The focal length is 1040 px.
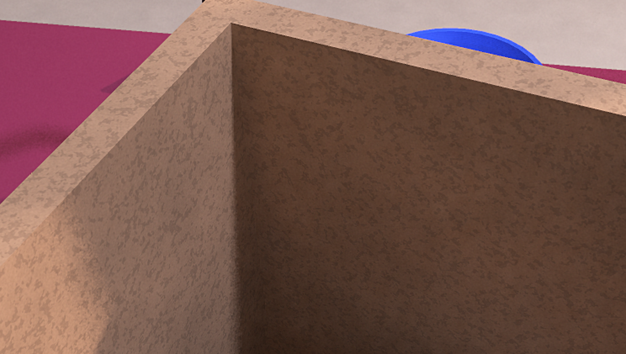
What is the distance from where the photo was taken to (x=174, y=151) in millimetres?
299

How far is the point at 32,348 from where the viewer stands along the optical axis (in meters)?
0.26

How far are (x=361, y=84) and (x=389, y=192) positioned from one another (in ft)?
0.13

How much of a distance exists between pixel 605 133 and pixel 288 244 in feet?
0.42

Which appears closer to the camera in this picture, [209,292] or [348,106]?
[348,106]

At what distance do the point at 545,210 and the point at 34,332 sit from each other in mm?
146

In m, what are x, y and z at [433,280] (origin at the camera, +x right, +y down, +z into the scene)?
(0.040, 0.034, 0.342)

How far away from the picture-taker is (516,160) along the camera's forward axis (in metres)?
0.29

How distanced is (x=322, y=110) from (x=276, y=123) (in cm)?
1.9

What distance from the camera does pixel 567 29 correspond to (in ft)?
6.65

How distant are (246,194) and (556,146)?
11.3cm

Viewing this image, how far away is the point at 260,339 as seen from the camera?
0.40 metres

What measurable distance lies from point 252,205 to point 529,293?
98 mm

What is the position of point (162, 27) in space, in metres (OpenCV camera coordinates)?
(-0.302, -0.301, 2.101)

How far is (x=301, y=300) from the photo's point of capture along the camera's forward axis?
0.38m

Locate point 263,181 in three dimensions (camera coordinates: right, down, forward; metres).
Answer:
(-0.016, 0.001, 0.349)

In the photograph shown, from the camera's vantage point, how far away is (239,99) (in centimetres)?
32.8

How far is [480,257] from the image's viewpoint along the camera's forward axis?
1.068ft

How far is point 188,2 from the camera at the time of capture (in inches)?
85.23
